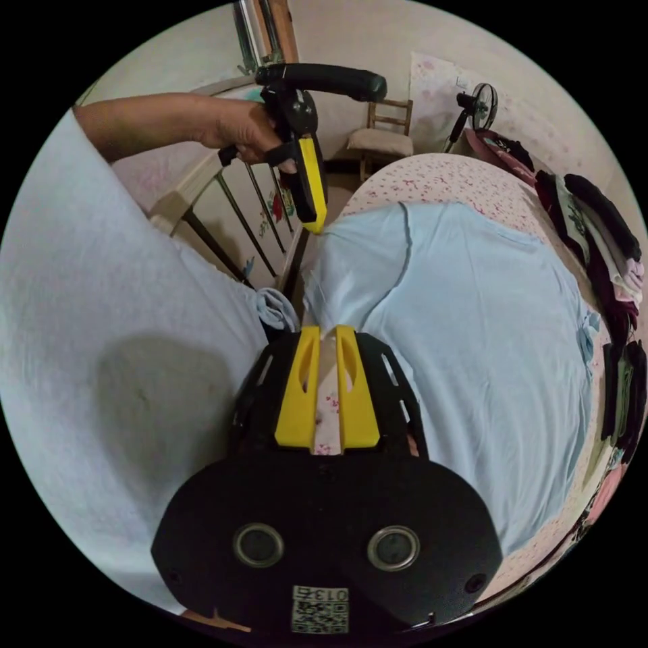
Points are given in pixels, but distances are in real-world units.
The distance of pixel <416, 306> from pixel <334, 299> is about 4 inches.
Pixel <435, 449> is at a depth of 6 inches.
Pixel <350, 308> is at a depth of 8 inches.
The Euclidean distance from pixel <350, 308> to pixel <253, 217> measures 22 inches.
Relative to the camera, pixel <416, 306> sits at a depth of 8 inches.
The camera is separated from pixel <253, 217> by 21 inches.
